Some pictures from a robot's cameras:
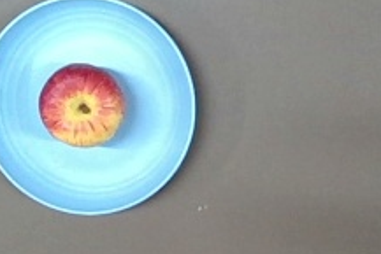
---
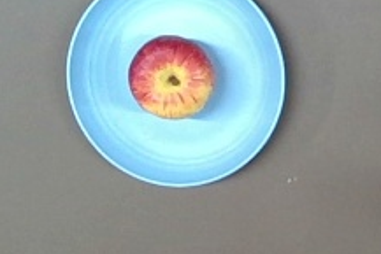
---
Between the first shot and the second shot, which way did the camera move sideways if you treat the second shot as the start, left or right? right
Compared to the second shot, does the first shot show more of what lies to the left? no
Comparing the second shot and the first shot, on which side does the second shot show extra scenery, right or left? left
